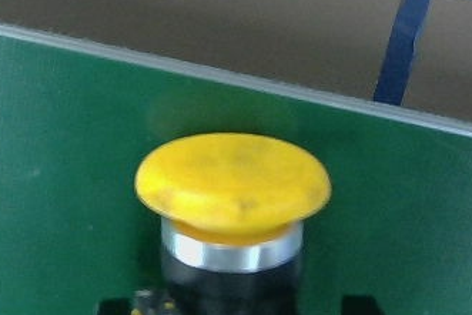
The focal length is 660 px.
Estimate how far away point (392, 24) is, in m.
0.224
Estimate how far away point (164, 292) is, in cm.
15.4
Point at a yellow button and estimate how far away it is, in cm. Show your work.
Pixel: (233, 187)
Endpoints: (136, 188), (330, 188)
Size in pixels = 330 - 136 = 194 px
True size ≈ 4.4 cm
Depth = focal length * true size / size in pixels = 660 * 4.4 / 194 = 15.0 cm
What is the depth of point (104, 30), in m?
0.221
